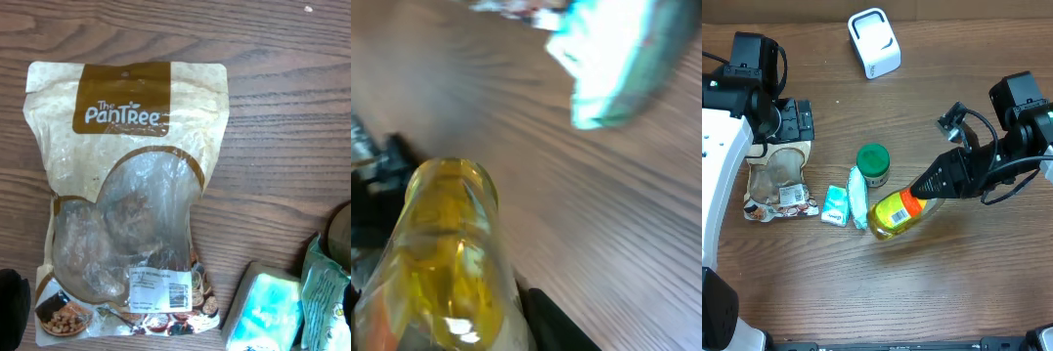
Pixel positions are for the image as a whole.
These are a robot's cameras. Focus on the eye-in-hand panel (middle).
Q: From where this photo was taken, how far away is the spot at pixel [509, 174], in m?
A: 0.422
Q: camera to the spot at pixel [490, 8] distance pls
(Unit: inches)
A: 15.3
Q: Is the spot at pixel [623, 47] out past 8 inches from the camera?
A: Yes
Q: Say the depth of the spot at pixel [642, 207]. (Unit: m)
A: 0.317
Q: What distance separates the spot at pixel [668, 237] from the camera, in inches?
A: 12.0
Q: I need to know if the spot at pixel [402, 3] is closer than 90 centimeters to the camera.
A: Yes
